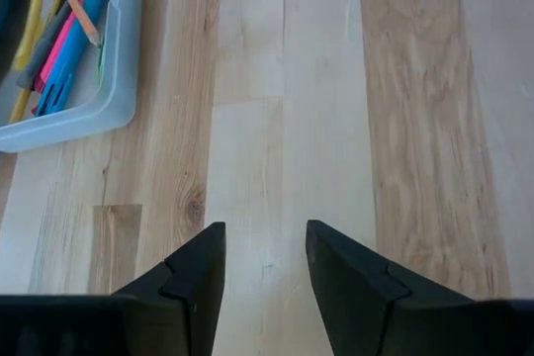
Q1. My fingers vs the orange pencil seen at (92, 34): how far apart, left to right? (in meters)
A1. 0.119 m to the left

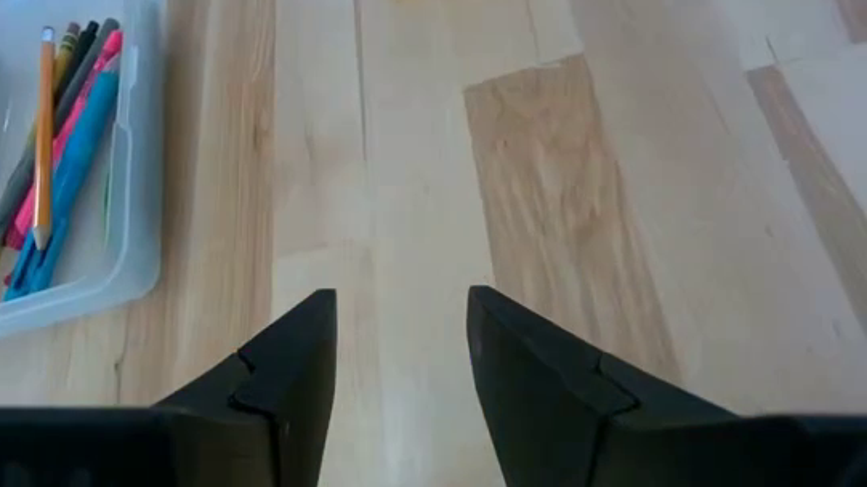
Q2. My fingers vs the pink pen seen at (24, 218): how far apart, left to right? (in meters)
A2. 0.181 m to the left

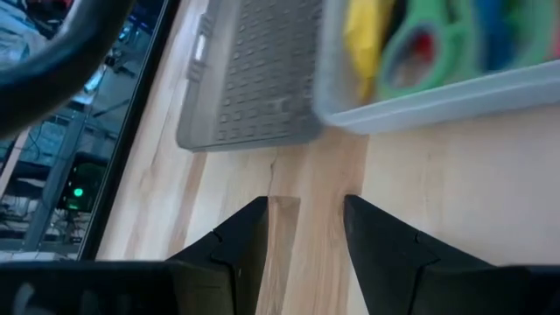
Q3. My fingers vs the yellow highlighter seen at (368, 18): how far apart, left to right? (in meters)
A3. 0.044 m to the right

